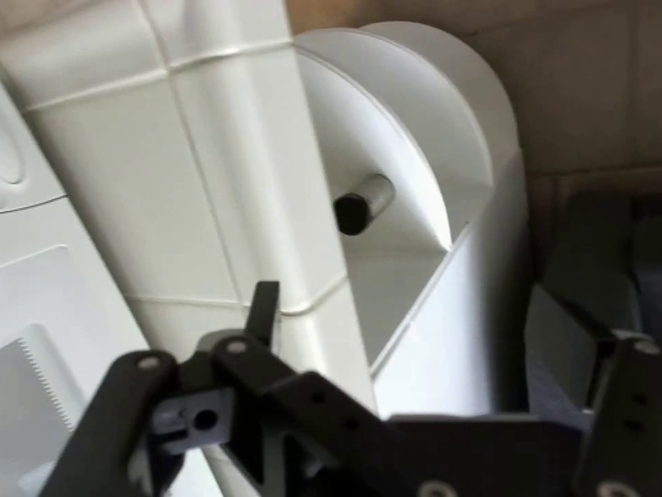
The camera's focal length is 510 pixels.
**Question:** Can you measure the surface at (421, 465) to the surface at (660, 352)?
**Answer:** Roughly 0.077 m.

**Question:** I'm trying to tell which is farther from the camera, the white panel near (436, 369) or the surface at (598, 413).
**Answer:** The farther one is the white panel near (436, 369).

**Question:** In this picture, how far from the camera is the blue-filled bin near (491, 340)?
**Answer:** This photo doesn't show any blue-filled bin.

